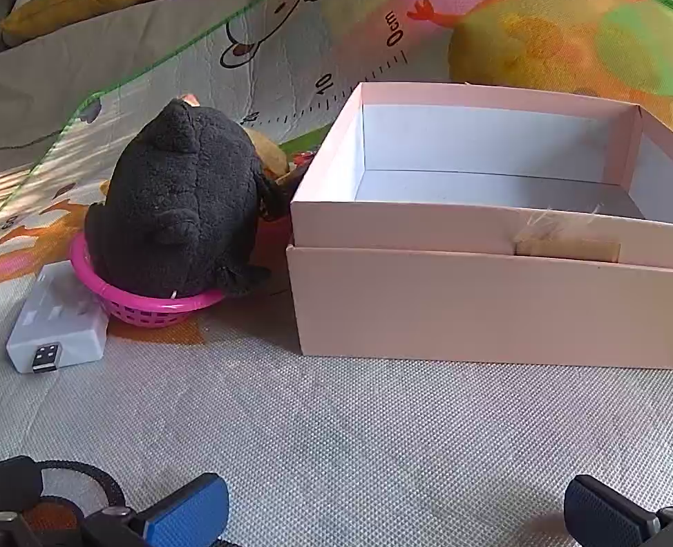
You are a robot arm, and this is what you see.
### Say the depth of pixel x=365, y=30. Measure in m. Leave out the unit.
0.529

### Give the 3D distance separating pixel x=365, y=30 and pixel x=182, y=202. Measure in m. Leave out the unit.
0.423

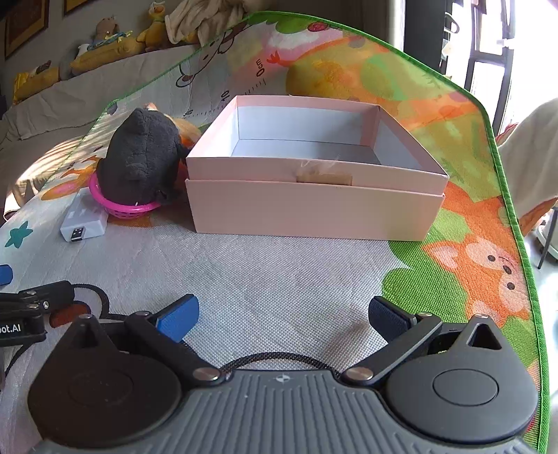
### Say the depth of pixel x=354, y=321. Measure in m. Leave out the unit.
0.148

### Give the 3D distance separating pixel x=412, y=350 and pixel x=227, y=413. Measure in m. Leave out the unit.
0.054

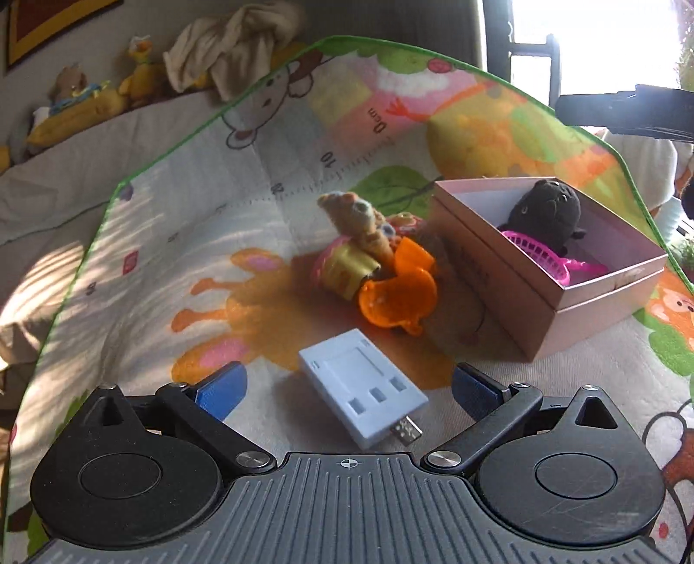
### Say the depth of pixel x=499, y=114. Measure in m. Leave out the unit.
0.412

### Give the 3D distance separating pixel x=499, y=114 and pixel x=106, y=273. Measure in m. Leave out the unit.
0.727

